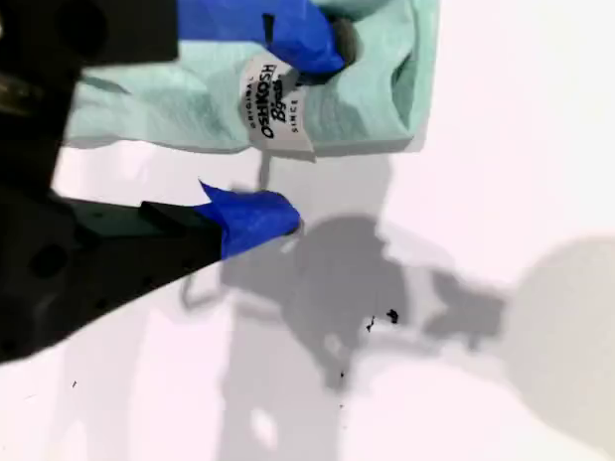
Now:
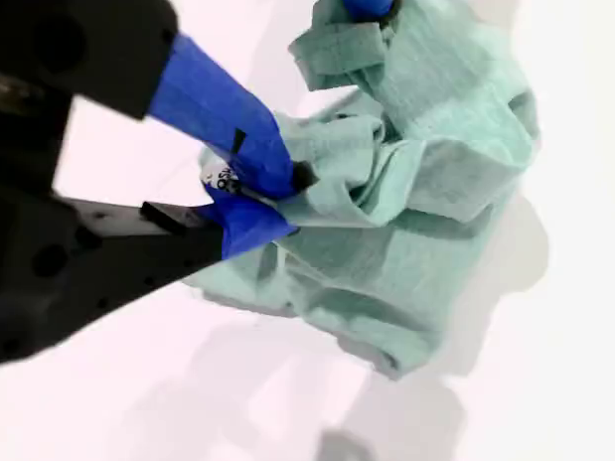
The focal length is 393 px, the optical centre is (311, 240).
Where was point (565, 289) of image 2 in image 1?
out of view
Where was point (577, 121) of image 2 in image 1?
out of view
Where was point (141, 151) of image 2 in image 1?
out of view
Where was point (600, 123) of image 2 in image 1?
out of view
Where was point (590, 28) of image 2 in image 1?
out of view
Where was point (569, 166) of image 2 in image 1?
out of view
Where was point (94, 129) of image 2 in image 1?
out of view
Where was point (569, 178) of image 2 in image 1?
out of view
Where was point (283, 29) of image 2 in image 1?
out of view
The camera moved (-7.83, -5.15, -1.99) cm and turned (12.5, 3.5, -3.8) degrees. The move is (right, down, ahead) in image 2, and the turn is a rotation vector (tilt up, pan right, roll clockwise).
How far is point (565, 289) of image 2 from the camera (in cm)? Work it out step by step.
In image 1: out of view, so can't triangulate
Depth ≈ 11.3 cm
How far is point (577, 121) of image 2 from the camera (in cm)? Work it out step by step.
In image 1: out of view, so can't triangulate
Depth ≈ 11.4 cm
